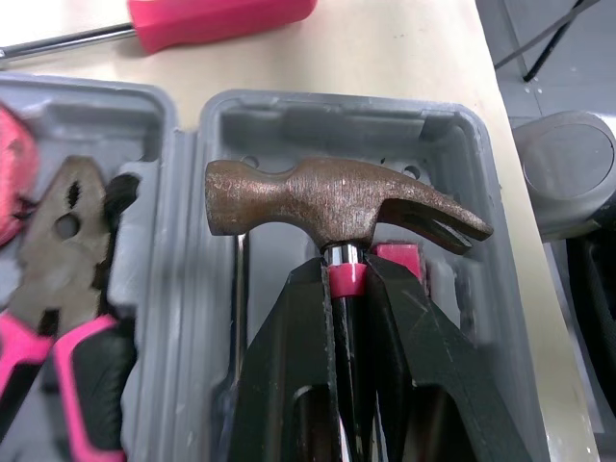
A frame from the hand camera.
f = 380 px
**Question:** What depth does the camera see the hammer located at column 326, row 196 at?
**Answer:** Approx. 9.5 cm

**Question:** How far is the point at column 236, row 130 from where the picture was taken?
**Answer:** Approx. 15.0 cm

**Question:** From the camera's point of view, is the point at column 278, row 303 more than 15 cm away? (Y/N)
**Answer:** N

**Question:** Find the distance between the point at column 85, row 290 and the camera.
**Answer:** Approx. 12.3 cm

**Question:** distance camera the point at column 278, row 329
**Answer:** Approx. 7.1 cm

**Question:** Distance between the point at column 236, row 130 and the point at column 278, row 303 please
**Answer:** Approx. 9.2 cm

